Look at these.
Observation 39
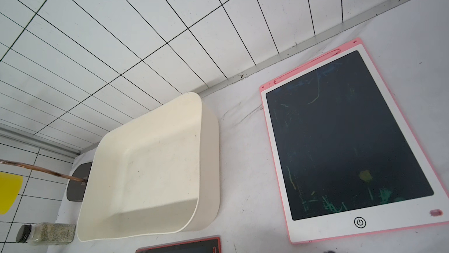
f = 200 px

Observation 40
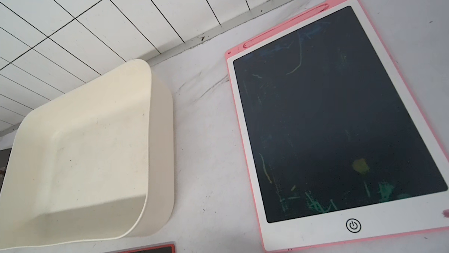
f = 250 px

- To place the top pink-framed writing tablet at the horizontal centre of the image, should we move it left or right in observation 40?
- left
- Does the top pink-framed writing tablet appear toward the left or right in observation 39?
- right
